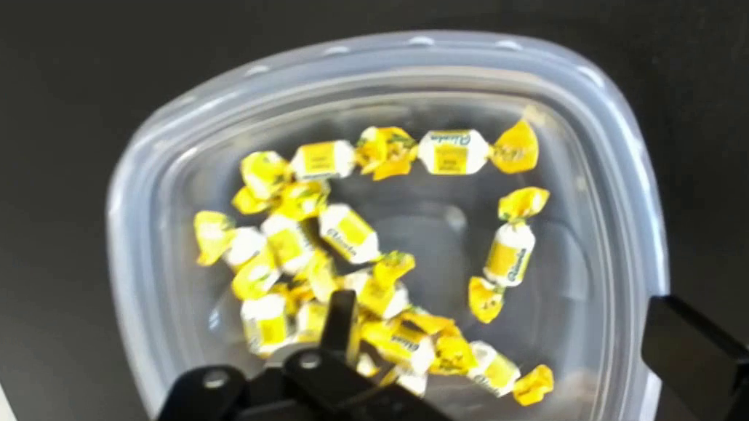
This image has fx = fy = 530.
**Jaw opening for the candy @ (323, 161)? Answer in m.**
about 0.014 m

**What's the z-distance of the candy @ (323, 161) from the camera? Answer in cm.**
about 21.7 cm

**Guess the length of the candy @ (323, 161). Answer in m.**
about 0.027 m

